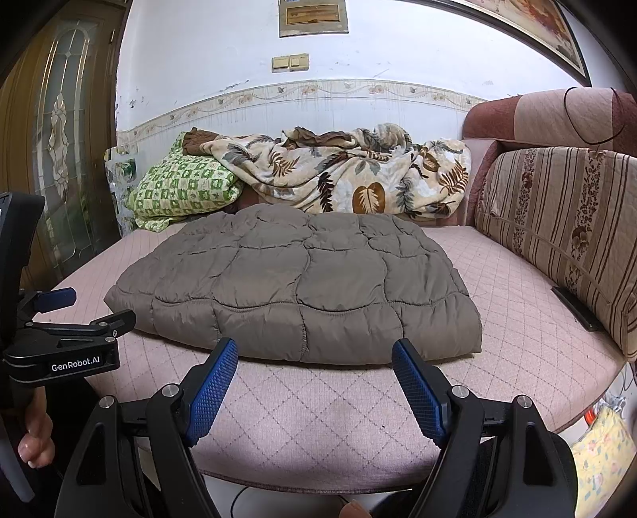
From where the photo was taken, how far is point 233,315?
24.7 cm

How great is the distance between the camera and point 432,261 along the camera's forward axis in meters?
0.30

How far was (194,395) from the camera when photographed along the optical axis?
0.07 meters

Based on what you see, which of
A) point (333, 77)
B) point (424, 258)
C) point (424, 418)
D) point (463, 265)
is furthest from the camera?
point (333, 77)

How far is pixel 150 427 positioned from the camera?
5.2 centimetres

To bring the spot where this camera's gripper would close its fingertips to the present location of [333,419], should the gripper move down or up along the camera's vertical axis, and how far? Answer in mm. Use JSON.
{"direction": "down", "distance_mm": 102}

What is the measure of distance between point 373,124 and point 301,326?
3.315ft

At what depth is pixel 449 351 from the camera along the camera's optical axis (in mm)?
227

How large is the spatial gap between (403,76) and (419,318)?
1.12 metres

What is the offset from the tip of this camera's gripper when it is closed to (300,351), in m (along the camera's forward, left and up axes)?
(0.111, 0.015, -0.041)

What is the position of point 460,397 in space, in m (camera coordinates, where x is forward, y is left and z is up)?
(0.066, -0.050, -0.042)

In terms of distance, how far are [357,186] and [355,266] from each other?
1.773 feet

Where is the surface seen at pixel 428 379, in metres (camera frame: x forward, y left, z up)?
(0.079, -0.042, -0.039)

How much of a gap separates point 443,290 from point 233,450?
27.7 centimetres

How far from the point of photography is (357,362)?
9.34 inches

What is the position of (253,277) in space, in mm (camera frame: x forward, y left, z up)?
(270, 68, -4)

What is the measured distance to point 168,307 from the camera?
257mm

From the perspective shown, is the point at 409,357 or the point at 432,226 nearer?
the point at 409,357

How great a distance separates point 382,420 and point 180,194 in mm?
867

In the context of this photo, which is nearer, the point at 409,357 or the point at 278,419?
the point at 409,357

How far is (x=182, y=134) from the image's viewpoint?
2.969 ft

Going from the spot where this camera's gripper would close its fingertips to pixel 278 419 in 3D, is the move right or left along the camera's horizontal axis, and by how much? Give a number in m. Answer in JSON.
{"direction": "left", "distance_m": 0.036}

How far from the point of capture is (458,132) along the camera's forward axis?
2.833 ft

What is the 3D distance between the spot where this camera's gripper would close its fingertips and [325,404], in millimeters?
128

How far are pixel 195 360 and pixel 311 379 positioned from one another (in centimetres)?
14.5

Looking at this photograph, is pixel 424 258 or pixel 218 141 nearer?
pixel 424 258

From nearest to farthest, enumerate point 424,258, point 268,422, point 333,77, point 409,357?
point 409,357, point 268,422, point 424,258, point 333,77
